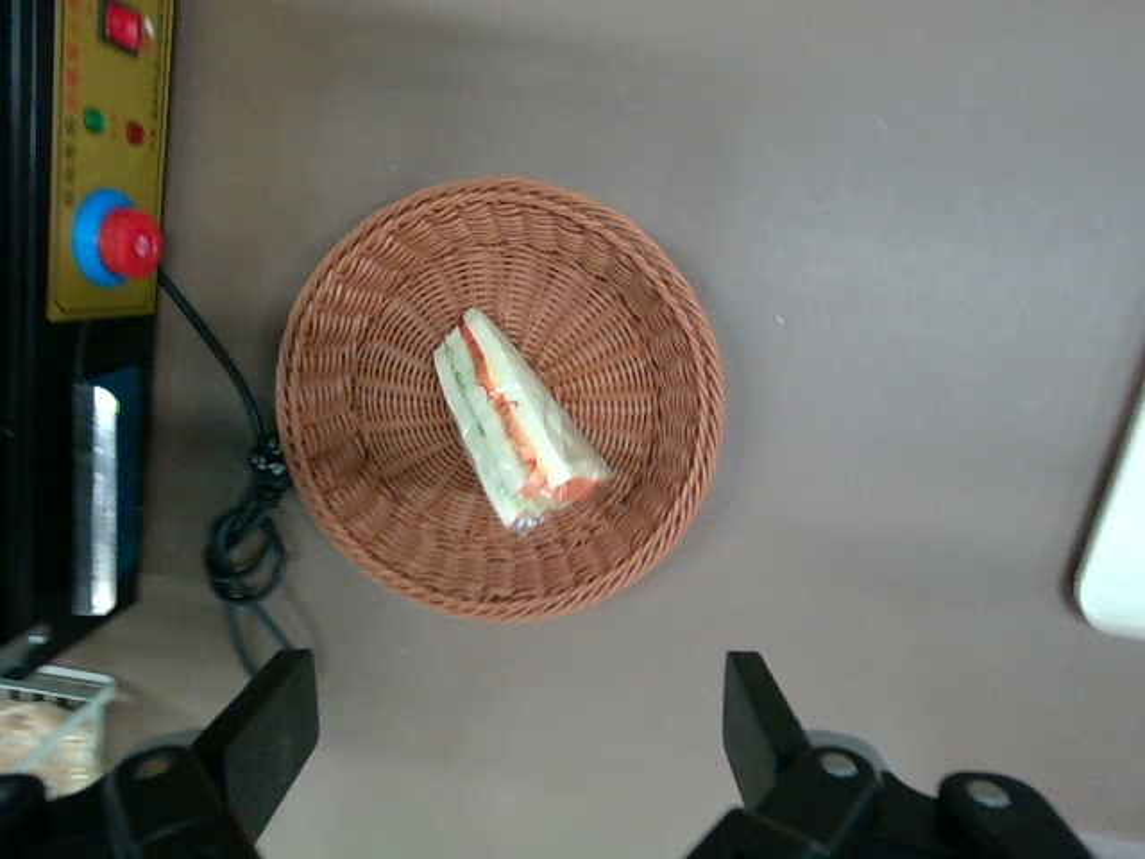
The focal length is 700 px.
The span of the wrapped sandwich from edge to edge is 6 cm.
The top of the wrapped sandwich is 13 cm above the table.
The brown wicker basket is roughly 29 cm across.
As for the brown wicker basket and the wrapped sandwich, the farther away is the brown wicker basket.
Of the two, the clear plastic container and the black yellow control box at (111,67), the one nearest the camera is the black yellow control box.
